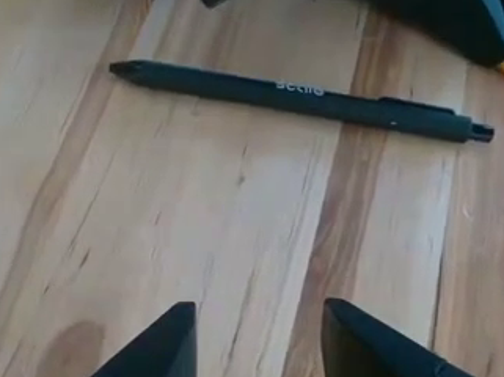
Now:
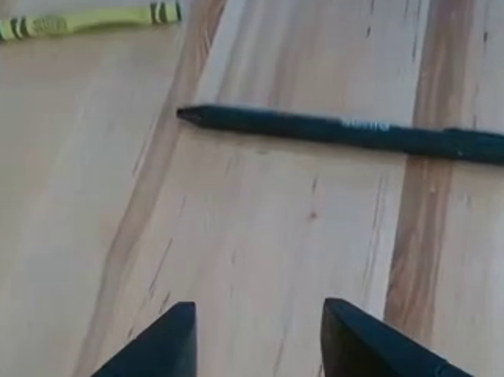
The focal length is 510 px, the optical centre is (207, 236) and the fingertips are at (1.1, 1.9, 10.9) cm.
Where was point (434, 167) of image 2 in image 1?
[368, 136]
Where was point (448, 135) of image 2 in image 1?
[384, 106]
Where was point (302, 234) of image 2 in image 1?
[229, 197]
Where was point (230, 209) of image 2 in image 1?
[159, 168]
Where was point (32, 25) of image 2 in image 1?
out of view
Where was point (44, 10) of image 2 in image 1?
out of view
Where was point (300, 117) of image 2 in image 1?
[237, 79]
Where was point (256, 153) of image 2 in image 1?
[189, 113]
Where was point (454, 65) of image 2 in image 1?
[396, 36]
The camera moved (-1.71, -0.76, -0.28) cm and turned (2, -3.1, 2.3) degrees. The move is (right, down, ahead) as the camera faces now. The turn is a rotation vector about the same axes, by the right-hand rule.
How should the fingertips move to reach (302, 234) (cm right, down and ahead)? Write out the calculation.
Match in image 1: (229, 197)
Lens distortion: small
Corrected for the turn = (229, 197) rotated by (-2, 3.1, -2.3) degrees = (255, 213)
Disparity in x = 255 − 302 = -47 px
Pixels from centre = 255 − 207 = 48 px
Depth = (focal length × move right − pixels from centre × move ahead) ÷ disparity = (510 × (-1.71) − 48 × (-0.28)) ÷ (-47) = (-872.1 − (-13.44)) ÷ (-47) = -858.66 ÷ (-47) = 18.3 cm
Right of the camera = (x − centre x) × depth ÷ focal length = (302 − 207) × 18.3 ÷ 510 = 3.4 cm
Down from the camera = (y − centre y) × depth ÷ focal length = (234 − 236) × 18.3 ÷ 510 = -0.1 cm
From the fingertips = (right, down, depth) − fingertips = (3.4, -0.1, 18.3) − (1.1, 1.9, 10.9) = (2.3, -2.0, 7.4) cm
Would the fingertips close on that exact spot? no
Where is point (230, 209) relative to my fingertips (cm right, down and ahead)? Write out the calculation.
Match in image 1: (159, 168)
Lens distortion: small
Corrected for the turn = (159, 168) rotated by (-2, 3.1, -2.3) degrees = (185, 188)
Disparity in x = 185 − 230 = -45 px
Pixels from centre = 185 − 207 = -22 px
Depth = (focal length × move right − pixels from centre × move ahead) ÷ disparity = (510 × (-1.71) − (-22) × (-0.28)) ÷ (-45) = (-872.1 − 6.16) ÷ (-45) = -878.26 ÷ (-45) = 19.5 cm
Right of the camera = (x − centre x) × depth ÷ focal length = (230 − 207) × 19.5 ÷ 510 = 0.9 cm
Down from the camera = (y − centre y) × depth ÷ focal length = (209 − 236) × 19.5 ÷ 510 = -1.0 cm
From the fingertips = (right, down, depth) − fingertips = (0.9, -1.0, 19.5) − (1.1, 1.9, 10.9) = (-0.2, -2.9, 8.6) cm
Would the fingertips close on that exact spot? no
